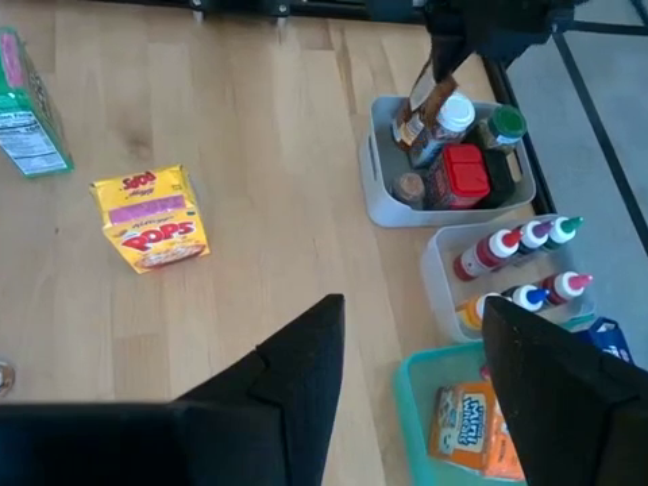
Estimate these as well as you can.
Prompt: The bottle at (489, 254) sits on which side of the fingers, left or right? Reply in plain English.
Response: Looks like right.

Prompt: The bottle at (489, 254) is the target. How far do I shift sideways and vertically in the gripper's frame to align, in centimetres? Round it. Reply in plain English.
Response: Aligning the claw with the bottle at (489, 254) in the gripper frame takes 11 cm right and 13 cm down.

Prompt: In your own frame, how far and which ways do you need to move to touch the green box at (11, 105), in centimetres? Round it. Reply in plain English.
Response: Go 30 cm left, 3 cm up and 26 cm forward.

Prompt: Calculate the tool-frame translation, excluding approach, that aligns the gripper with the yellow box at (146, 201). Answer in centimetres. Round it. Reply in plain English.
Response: To center the yellow box at (146, 201) on the tool axis, the gripper moves 19 cm left and 4 cm down.

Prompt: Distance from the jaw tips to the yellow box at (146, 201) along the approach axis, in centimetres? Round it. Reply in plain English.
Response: Approximately 23 cm.

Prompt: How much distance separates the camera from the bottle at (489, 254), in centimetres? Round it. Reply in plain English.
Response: It's about 47 cm away.

